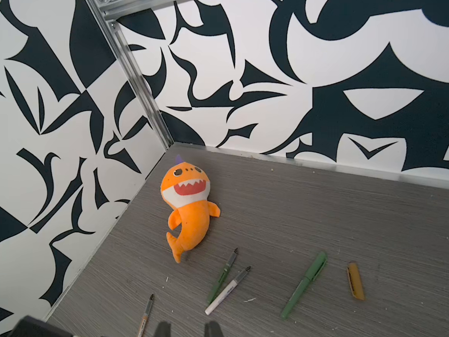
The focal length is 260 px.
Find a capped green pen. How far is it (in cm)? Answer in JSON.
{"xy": [304, 285], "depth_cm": 46.2}
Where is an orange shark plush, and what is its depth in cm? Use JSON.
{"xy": [189, 213], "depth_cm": 59.0}
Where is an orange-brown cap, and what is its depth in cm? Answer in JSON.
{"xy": [355, 280], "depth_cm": 43.7}
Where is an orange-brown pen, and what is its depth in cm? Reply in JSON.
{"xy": [144, 322], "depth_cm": 53.1}
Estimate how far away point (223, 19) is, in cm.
52.1
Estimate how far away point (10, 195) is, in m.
0.58
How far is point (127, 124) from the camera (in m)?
0.80
